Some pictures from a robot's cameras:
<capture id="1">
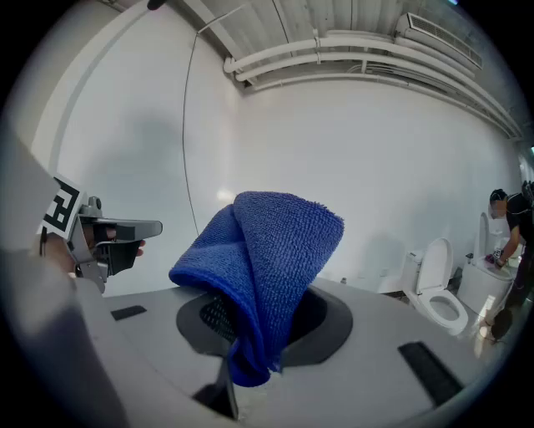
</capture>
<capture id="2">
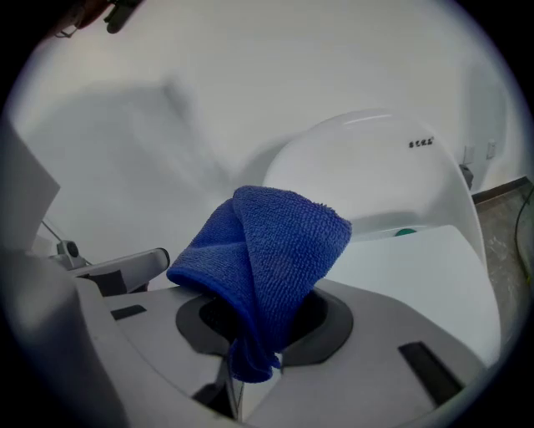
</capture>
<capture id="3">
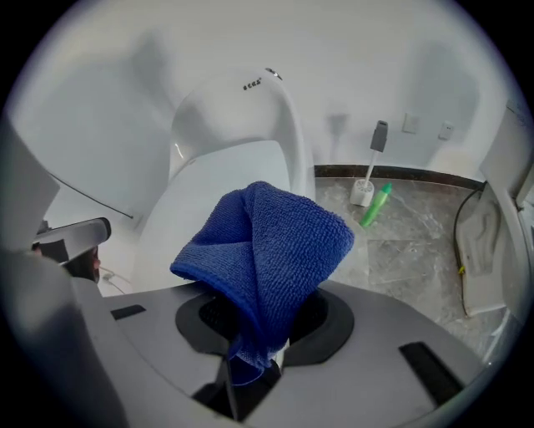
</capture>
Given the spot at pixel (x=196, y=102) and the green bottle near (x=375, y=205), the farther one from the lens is the green bottle near (x=375, y=205).
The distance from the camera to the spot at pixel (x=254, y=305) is 6.5 cm.
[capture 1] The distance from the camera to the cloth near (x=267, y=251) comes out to 7.7 cm.
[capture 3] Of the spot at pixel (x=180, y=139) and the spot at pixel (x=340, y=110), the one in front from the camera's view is the spot at pixel (x=180, y=139).
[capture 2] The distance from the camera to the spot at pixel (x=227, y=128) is 47.6 cm.
